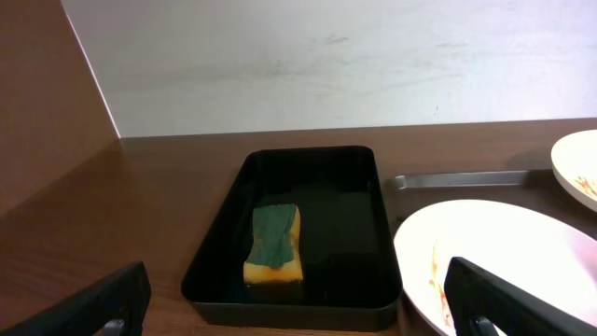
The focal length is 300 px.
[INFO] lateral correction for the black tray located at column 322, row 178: right
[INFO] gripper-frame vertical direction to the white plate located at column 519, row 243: down
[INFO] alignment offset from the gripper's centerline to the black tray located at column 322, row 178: right by 1 inch / down by 6 inches
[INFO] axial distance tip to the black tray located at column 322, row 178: 13 inches
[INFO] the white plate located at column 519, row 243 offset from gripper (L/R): right by 9 inches
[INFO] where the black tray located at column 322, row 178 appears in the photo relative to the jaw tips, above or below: above
